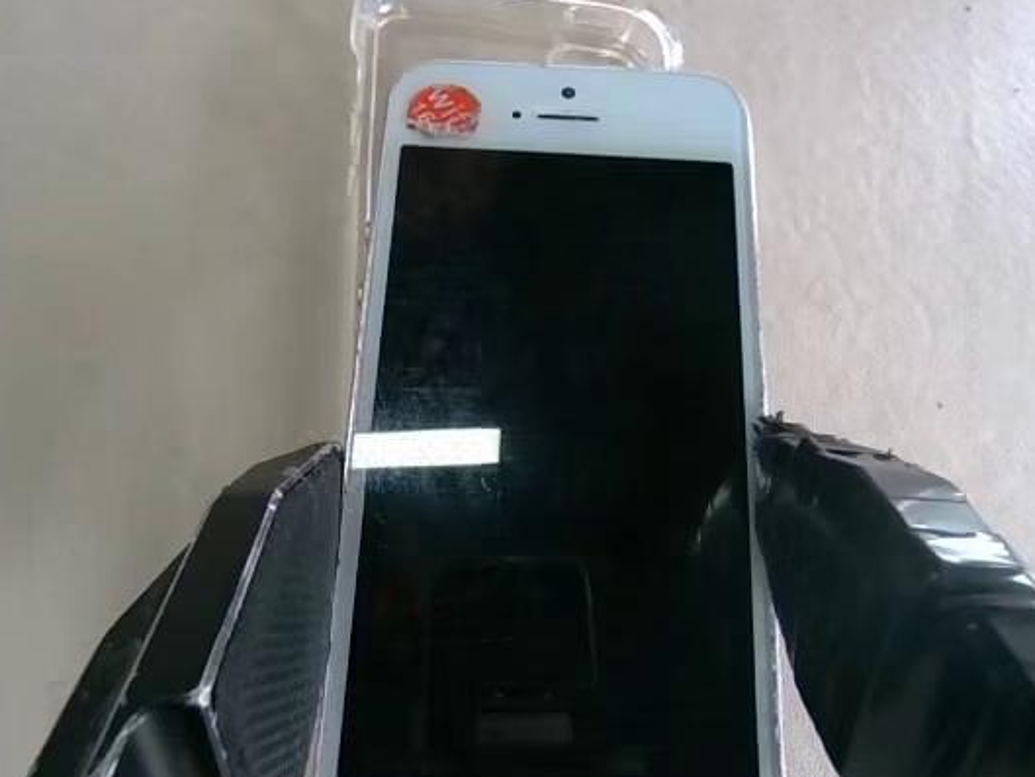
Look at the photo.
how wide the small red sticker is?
1.1 cm
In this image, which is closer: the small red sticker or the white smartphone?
the white smartphone
